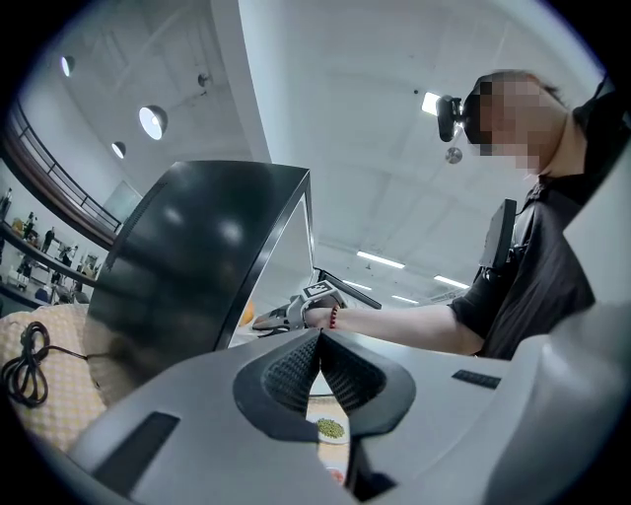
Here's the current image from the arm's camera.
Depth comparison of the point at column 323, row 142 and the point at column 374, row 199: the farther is the point at column 374, row 199.
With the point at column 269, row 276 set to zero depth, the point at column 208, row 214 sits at -0.4 meters.
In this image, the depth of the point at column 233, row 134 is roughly 1.8 meters.
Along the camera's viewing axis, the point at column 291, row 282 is 0.5 meters out.
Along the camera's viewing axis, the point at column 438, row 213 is 2.5 meters out.
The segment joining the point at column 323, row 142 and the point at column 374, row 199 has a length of 1.5 meters.
